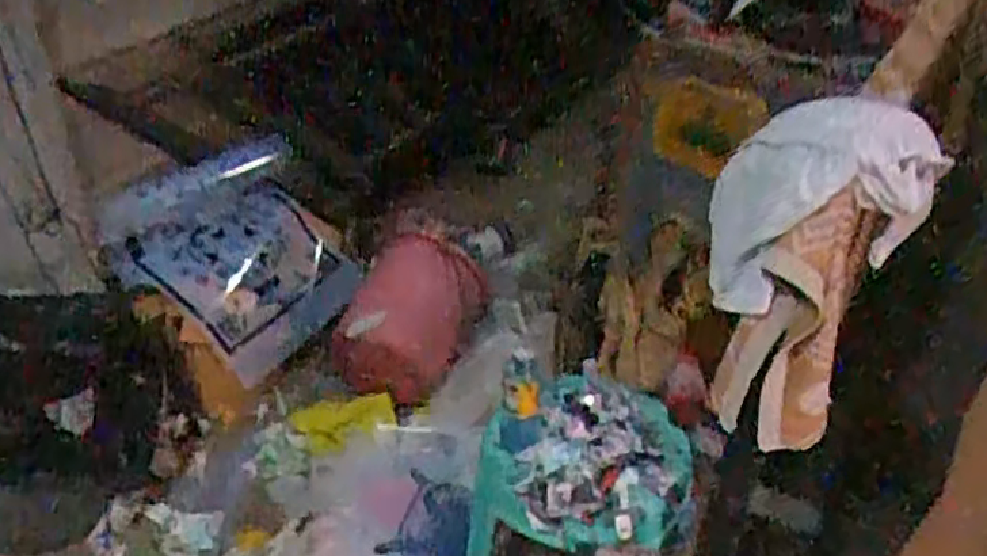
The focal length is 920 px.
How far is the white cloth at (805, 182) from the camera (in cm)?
100.0
